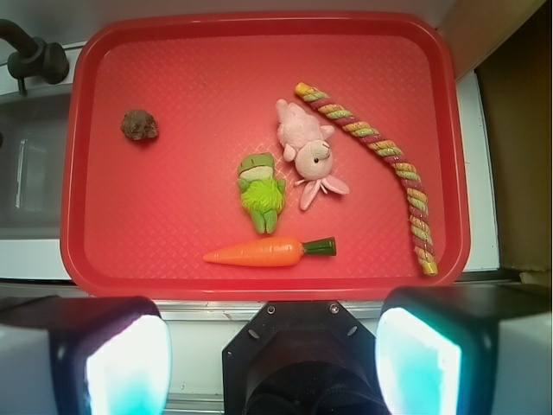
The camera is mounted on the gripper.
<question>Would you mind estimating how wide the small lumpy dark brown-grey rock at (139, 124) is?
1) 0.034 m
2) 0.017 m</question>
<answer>1)</answer>
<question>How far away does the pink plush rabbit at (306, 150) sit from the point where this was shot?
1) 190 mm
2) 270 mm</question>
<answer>2)</answer>
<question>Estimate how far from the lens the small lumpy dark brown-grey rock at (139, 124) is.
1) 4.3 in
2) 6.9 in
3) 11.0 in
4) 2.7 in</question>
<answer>3)</answer>
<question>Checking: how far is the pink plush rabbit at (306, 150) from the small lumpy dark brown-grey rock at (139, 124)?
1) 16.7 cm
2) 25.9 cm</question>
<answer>1)</answer>
